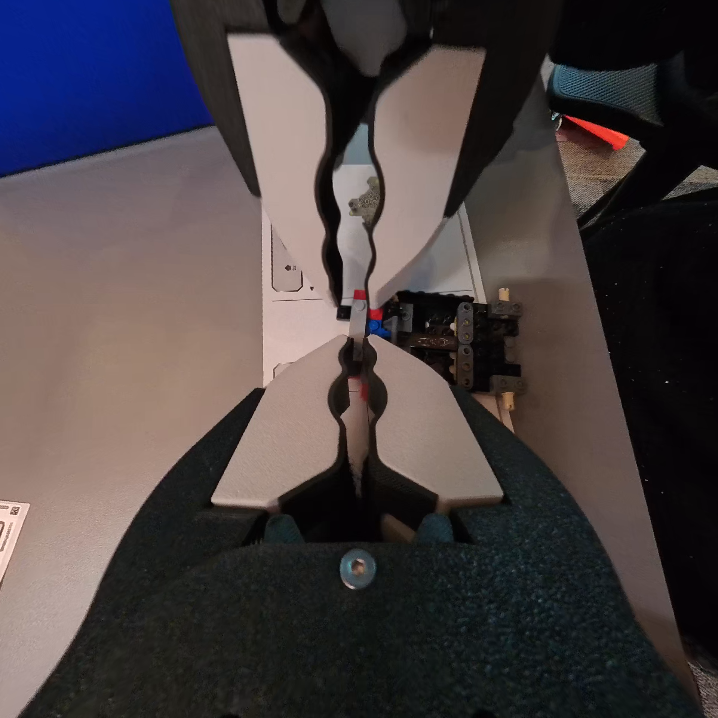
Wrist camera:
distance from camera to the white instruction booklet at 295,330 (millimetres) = 166
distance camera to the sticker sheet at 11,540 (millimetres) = 133
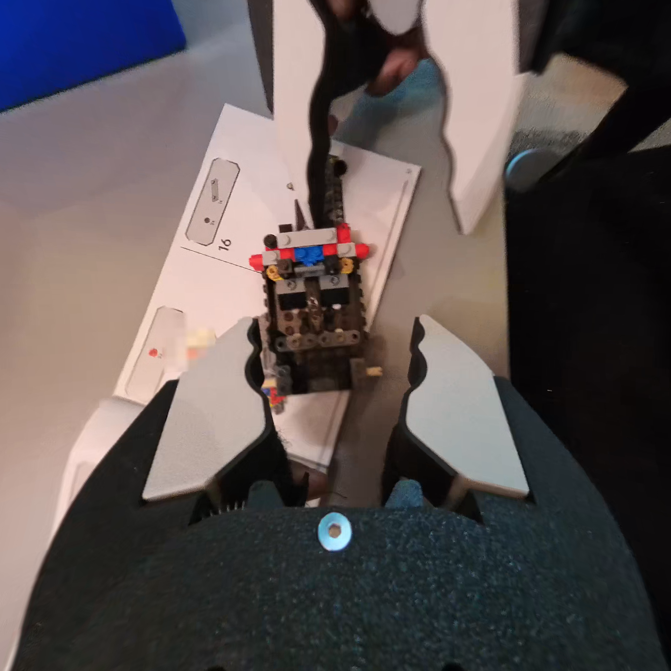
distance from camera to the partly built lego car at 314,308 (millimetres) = 155
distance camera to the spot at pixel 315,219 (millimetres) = 158
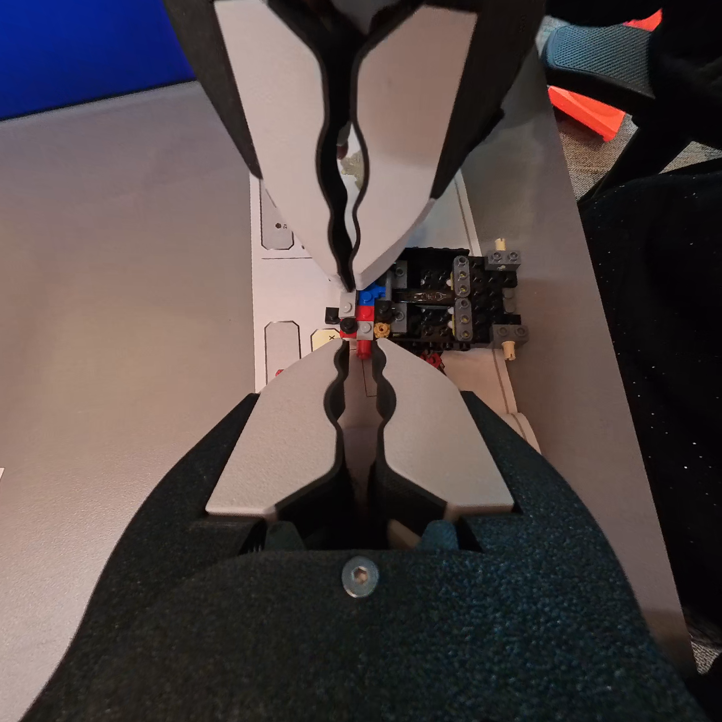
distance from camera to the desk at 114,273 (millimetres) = 158
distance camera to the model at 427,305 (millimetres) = 158
